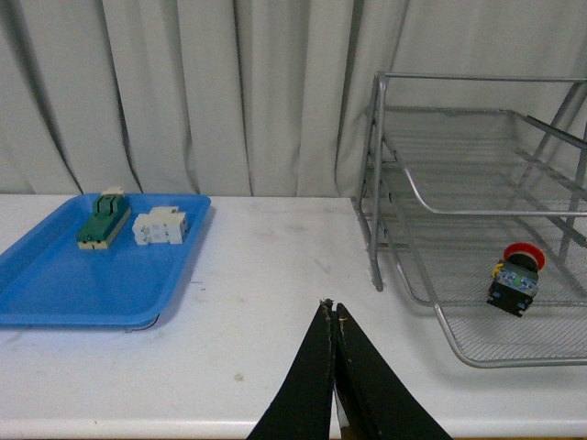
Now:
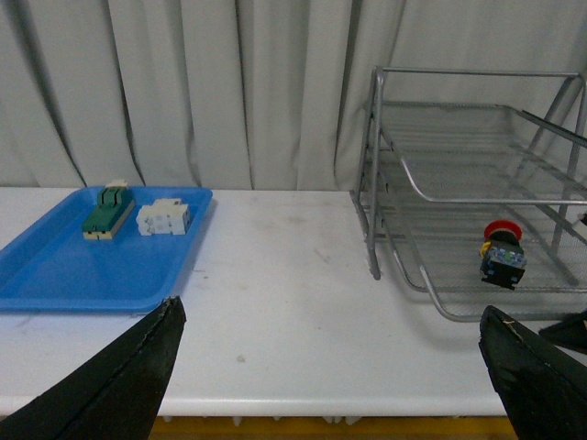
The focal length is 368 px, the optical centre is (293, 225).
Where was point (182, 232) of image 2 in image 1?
[179, 241]
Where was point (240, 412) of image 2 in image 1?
[238, 434]
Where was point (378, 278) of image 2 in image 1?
[380, 289]
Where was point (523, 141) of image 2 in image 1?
[528, 147]
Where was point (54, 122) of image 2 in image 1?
[49, 128]
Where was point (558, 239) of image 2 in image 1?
[565, 248]
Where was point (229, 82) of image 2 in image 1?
[228, 87]
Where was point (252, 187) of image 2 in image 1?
[251, 193]
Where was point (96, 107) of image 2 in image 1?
[92, 113]
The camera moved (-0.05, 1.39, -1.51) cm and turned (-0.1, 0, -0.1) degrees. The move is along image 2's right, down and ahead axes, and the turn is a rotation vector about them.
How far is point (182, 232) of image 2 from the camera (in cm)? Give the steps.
Match in image 1: (179, 241)
Lens distortion: small
Corrected for the turn = (179, 241) rotated by (0.1, 0, 0.1) degrees = (179, 240)
Shift in y = 240 − 232 = 8 px, too small to triangulate
Estimated depth ≈ 62.3 cm
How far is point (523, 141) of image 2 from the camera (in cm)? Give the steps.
Match in image 1: (528, 147)
Lens distortion: small
Corrected for the turn = (528, 147) rotated by (0.1, 0, 0.1) degrees = (528, 147)
Shift in y = 147 − 141 = 6 px, too small to triangulate
Estimated depth ≈ 66.7 cm
